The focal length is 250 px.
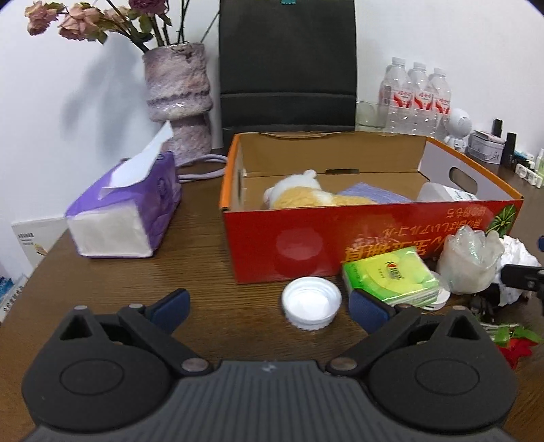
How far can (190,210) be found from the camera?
317mm

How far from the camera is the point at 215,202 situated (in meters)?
0.334

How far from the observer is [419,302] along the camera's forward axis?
0.521 feet

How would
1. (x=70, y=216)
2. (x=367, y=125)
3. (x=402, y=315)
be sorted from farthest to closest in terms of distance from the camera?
(x=367, y=125)
(x=70, y=216)
(x=402, y=315)

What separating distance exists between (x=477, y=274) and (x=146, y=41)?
1.900 ft

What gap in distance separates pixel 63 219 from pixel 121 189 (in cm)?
72.9

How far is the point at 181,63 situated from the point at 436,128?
1.989ft

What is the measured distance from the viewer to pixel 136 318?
8.1 centimetres

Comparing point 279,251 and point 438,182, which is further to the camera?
point 438,182

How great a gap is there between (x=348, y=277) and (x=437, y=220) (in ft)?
0.307

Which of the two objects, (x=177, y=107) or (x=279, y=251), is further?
(x=177, y=107)

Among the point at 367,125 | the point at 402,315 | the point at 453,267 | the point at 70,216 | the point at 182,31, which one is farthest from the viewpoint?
the point at 367,125

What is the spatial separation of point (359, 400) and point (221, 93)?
0.477 m

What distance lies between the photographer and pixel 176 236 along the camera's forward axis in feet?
0.891

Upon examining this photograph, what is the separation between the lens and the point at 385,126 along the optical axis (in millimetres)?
507

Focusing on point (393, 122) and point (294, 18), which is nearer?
point (294, 18)

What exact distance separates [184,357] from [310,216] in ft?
0.420

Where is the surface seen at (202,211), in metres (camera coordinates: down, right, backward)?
(-0.020, -0.087, -0.314)

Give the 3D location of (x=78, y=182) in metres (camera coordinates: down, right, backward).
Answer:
(-0.137, -0.581, -0.600)

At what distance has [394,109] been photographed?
1.608 ft

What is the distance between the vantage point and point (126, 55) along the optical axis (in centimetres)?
43.4

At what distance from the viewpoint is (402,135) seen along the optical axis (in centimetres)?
36.7

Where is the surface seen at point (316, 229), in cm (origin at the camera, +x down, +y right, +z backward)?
(0.1, 3.2, -17.8)
